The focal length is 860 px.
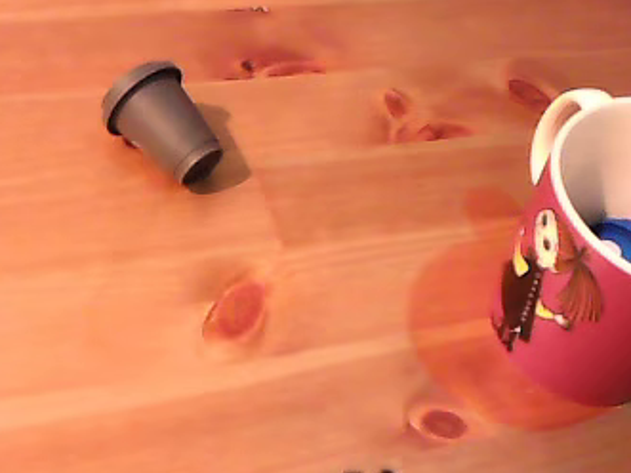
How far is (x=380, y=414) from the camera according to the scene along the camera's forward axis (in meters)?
0.30

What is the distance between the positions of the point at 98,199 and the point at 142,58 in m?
0.08

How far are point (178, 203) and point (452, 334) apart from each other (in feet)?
0.39

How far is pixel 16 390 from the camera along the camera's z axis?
0.28 metres

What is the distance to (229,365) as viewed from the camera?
30.1 centimetres

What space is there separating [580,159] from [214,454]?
0.524 feet

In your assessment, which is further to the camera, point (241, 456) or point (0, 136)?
point (0, 136)

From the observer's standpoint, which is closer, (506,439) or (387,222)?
(506,439)

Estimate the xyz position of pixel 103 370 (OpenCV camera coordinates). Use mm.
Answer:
(-72, 46, 292)

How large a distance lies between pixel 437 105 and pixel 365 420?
0.548 ft

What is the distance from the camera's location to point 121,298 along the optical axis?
31.0 cm

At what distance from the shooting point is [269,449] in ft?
0.93

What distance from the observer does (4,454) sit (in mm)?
269

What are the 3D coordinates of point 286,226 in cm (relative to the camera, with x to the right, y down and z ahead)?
(-1.1, -0.4, 34.3)

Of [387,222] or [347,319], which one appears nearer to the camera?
[347,319]

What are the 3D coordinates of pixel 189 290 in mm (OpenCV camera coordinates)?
(-46, 20, 317)

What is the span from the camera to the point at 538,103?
1.353 feet

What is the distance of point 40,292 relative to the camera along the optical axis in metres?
0.31

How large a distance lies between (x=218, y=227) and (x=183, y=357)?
60 mm

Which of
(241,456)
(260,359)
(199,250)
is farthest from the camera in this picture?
(199,250)

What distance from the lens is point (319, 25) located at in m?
0.42

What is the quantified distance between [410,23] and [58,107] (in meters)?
0.18

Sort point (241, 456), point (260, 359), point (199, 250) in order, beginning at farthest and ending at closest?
point (199, 250)
point (260, 359)
point (241, 456)
